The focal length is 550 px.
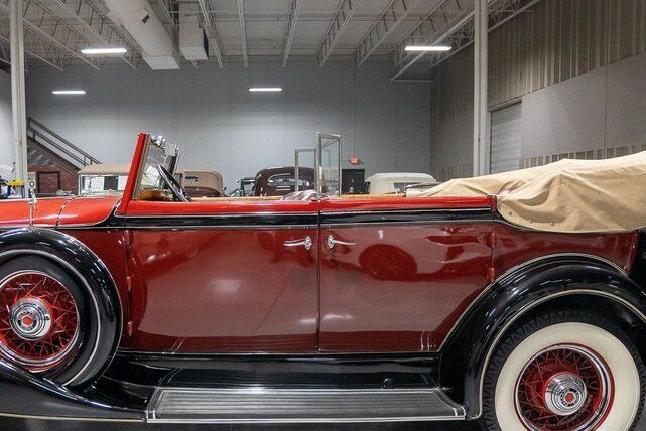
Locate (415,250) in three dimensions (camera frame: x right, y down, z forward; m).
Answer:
(0.44, 0.18, 2.76)

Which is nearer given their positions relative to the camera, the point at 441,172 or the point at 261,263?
the point at 261,263

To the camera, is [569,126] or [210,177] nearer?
[210,177]

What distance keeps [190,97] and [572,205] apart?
20.7m

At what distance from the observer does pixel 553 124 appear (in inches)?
601

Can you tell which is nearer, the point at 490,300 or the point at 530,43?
the point at 490,300

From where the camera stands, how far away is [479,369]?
2574mm

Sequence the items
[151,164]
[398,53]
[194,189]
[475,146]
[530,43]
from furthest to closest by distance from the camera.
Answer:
[398,53], [530,43], [475,146], [194,189], [151,164]

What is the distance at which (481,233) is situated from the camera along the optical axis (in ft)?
9.22

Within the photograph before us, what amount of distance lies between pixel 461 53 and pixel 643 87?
30.6 ft

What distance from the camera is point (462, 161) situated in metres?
20.3

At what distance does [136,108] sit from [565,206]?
69.7 feet

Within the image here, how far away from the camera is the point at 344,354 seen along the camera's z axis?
287 centimetres

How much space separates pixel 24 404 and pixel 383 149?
21.8m

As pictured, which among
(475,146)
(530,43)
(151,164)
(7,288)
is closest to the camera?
(7,288)

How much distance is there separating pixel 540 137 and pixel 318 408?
1494 cm

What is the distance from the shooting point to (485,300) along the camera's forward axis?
2.77 metres

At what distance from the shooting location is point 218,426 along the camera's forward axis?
2982mm

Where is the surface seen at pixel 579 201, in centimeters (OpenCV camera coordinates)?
(120, -6, 279)

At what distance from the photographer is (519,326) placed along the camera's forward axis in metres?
2.66

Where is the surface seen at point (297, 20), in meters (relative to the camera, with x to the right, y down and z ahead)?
(-0.90, -6.12, 17.58)

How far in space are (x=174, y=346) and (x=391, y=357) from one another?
1141mm

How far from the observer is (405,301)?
2.81 m
